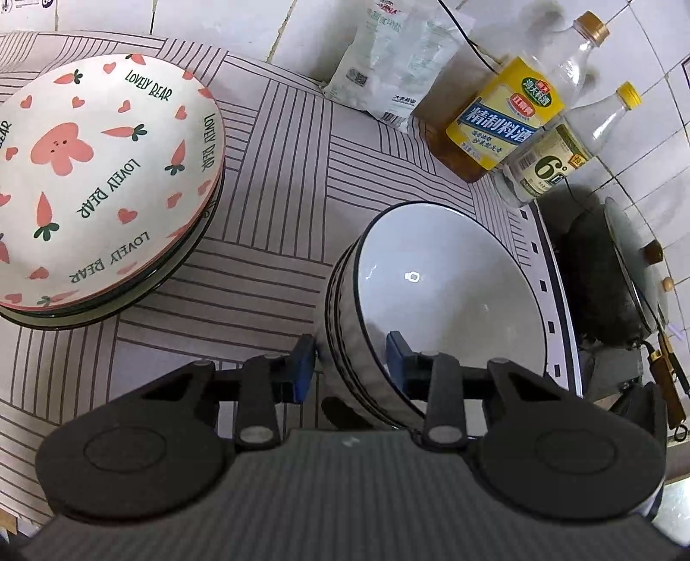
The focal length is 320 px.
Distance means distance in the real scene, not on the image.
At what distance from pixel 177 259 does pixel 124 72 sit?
0.167 metres

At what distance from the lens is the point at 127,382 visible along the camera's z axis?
0.143 meters

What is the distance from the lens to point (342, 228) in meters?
0.250

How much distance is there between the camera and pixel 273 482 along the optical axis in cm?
4.8

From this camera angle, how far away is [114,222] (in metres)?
0.148

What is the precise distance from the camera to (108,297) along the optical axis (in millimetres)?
120

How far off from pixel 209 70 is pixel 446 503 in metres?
0.351

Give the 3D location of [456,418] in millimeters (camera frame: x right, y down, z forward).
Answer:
(26, 33, 66)

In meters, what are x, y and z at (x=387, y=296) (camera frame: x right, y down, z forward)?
(0.024, 0.013, 0.179)

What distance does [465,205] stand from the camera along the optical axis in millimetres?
341

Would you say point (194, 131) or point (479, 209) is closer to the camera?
point (194, 131)

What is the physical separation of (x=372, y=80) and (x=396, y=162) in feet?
0.287

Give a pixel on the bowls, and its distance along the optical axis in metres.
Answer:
[452,293], 0.184 metres

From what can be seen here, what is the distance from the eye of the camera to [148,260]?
0.424ft

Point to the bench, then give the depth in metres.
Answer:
[275,173], 0.241 metres

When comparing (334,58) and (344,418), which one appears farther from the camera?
(334,58)

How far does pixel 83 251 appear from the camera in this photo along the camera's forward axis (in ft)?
0.442

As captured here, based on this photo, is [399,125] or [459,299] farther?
[399,125]

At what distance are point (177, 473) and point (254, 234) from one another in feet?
0.600
